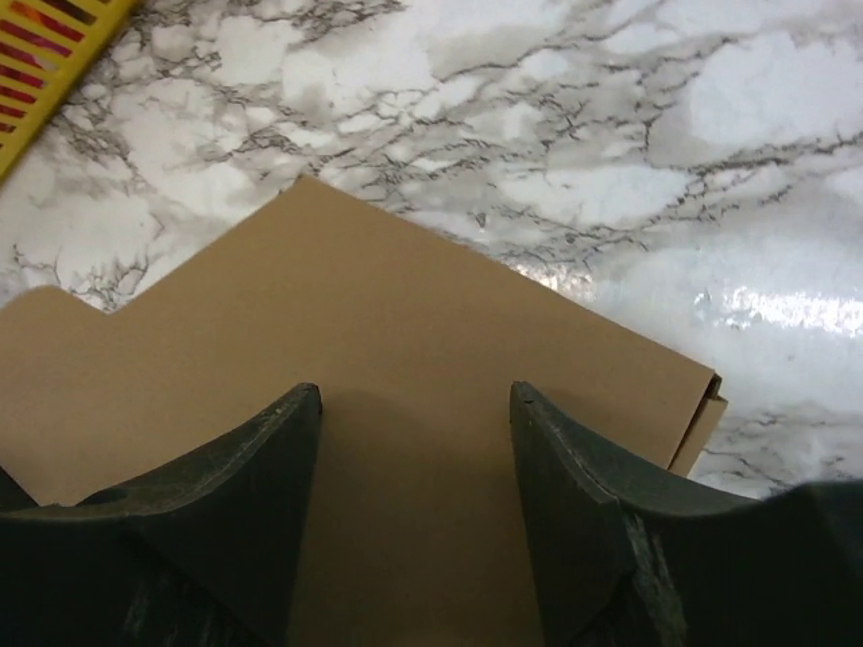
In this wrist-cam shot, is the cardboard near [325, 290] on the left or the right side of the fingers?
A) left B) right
A)
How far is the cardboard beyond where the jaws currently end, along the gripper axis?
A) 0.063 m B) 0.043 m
B)
